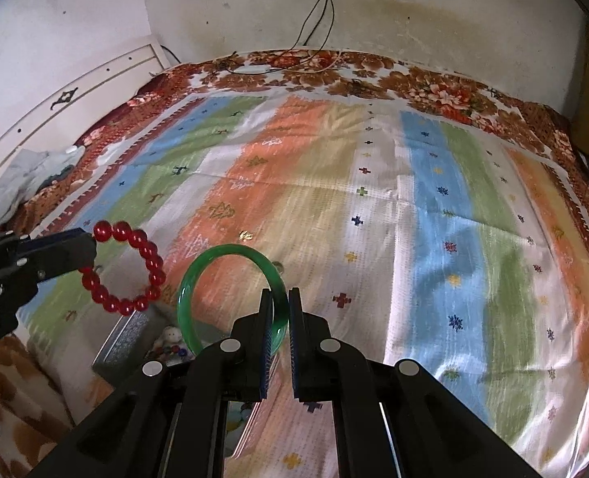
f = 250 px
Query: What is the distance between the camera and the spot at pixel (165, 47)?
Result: 35.6 inches or so.
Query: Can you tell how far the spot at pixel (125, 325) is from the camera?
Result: The spot at pixel (125, 325) sits about 7.0 inches away.
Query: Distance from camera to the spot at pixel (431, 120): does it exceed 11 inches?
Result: yes
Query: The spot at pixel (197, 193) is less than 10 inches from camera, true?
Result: no
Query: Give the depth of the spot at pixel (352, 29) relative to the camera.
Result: Roughly 28.0 inches from the viewpoint.
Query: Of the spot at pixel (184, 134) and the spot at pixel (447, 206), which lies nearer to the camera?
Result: The nearer one is the spot at pixel (447, 206).
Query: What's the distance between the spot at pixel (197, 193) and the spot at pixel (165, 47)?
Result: Somewhere around 46.7 inches.
